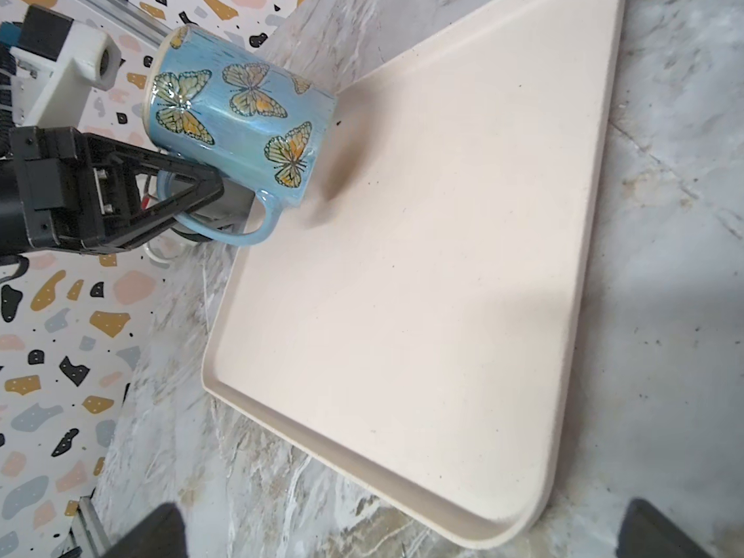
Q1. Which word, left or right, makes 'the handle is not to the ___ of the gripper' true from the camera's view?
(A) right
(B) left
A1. A

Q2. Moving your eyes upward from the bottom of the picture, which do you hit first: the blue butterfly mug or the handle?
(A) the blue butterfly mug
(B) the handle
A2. B

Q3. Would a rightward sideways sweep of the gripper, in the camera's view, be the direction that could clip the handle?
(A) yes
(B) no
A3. B

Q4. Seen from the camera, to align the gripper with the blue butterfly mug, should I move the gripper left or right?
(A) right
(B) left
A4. B

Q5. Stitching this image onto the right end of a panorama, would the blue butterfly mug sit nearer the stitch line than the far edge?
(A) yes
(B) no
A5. A

